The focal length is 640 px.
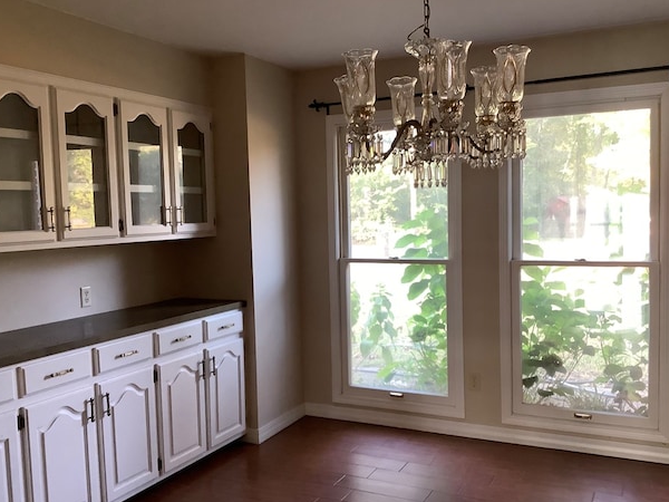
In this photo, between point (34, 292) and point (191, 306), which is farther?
point (191, 306)

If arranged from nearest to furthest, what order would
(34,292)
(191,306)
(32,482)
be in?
(32,482) → (34,292) → (191,306)

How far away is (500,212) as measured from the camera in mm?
3861

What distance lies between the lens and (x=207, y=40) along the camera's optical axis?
361 centimetres

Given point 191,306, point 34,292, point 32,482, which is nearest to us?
point 32,482

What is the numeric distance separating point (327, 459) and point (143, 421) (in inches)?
44.3

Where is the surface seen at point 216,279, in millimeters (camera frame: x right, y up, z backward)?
(-756, -183, -4108)

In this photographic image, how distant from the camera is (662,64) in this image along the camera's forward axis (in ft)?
11.2

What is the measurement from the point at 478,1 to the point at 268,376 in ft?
8.40

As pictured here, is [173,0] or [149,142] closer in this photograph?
[173,0]

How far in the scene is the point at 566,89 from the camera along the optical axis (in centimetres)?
364

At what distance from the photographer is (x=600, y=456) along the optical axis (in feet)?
12.1

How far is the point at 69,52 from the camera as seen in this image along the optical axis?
313cm

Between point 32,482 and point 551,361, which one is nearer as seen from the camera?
point 32,482

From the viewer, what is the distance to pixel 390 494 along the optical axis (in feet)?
10.7

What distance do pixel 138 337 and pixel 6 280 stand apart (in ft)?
2.22

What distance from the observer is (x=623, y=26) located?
11.4 feet

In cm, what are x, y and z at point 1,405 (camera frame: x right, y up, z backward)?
(-132, -61, -254)

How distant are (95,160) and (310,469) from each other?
204cm

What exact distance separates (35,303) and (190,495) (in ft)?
4.13

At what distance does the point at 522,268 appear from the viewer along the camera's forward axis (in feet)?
12.6

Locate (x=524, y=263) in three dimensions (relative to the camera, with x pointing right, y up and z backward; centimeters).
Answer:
(115, -8, -384)

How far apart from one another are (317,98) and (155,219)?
145 cm
